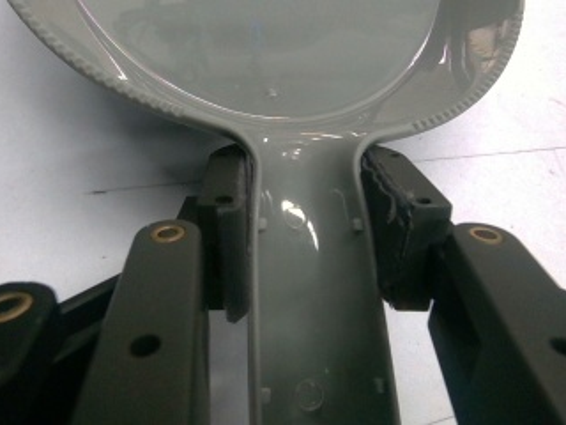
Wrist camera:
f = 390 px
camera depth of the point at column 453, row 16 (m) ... 0.151
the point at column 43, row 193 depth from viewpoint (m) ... 0.124
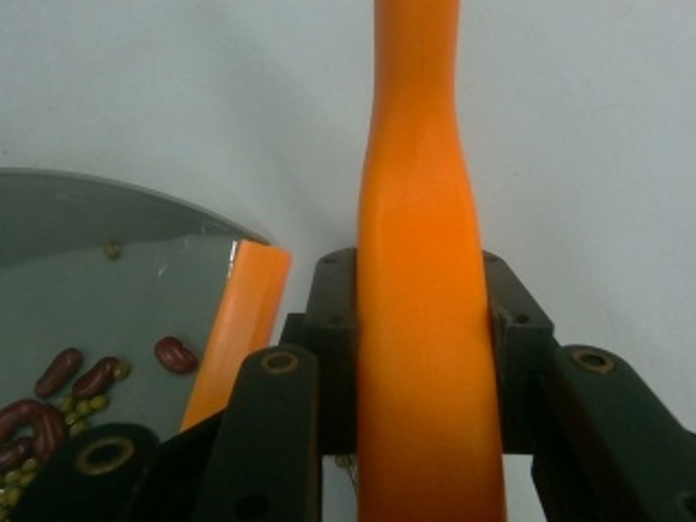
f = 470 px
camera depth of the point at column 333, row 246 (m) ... 0.158
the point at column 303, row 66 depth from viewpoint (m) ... 0.186
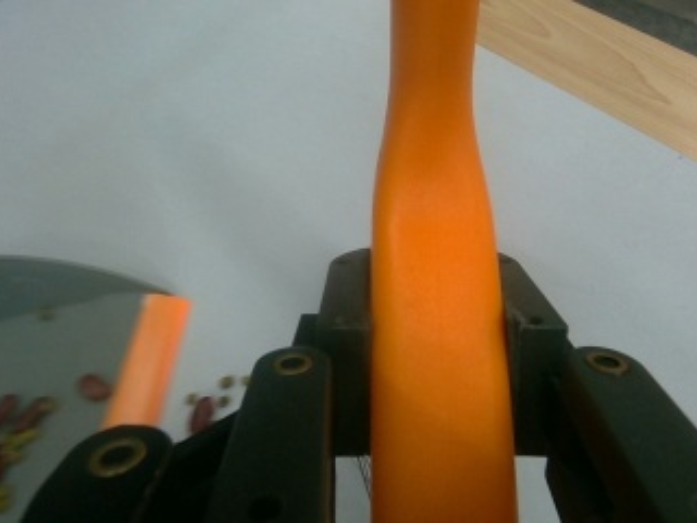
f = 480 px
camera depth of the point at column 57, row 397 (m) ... 0.190
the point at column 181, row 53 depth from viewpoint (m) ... 0.278
